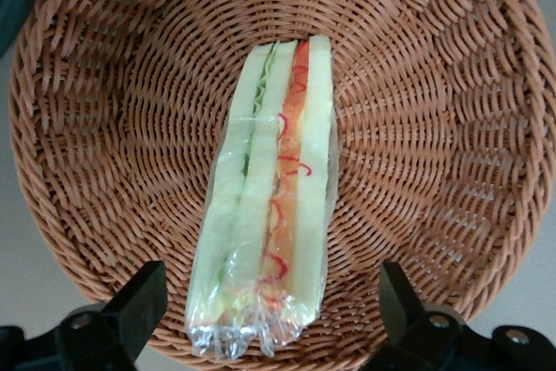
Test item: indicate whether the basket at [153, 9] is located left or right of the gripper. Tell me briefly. I'd say left.
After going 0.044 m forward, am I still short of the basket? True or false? True.
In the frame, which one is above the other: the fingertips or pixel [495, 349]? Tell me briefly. In the frame, the fingertips are above pixel [495, 349].
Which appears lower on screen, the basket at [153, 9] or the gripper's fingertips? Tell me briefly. In the picture, the gripper's fingertips appear lower than the basket at [153, 9].
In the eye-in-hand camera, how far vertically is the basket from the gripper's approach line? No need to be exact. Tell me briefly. The basket is 0.13 m up.
